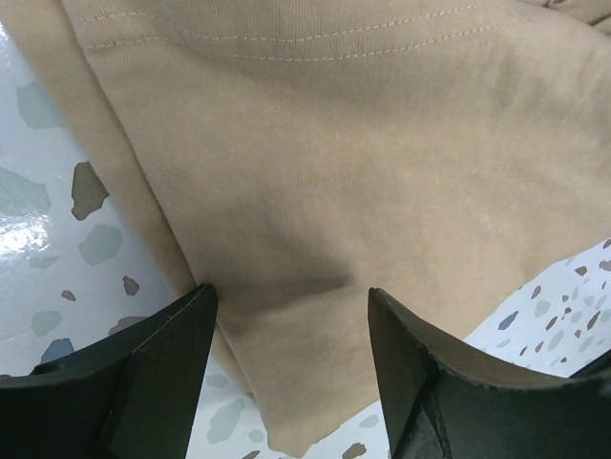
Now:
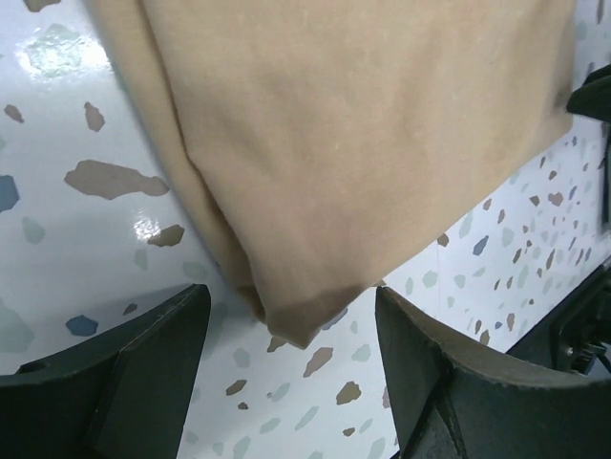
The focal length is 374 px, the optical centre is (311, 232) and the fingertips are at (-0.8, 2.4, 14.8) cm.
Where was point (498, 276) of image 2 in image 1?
[526, 344]
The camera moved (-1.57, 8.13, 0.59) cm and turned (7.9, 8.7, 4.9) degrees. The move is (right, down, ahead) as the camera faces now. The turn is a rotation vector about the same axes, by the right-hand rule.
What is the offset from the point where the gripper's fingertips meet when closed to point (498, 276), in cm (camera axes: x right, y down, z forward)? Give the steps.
In image 1: (526, 344)
Lens distortion: small
With the camera's turn undone = (526, 344) rotated by (-7.9, -8.7, -4.9) degrees = (474, 376)
Shift in y = 376 - 276 = 100 px
Pixels from centre = 376 - 232 = 144 px
Depth = (focal length * move down - pixels from centre * move ahead) / shift = (374 * 8.13 - 144 * 0.59) / 100 = (3040.62 - 84.96) / 100 = 2955.66 / 100 = 29.6 cm
Right of the camera ~ 15.0 cm
Down from the camera ~ 3.5 cm
Offset = (right, down, depth) - fingertips = (15.0, 3.5, 29.6) - (-0.8, 2.4, 14.8) = (15.8, 1.1, 14.8) cm
Would the fingertips close on that exact spot? no
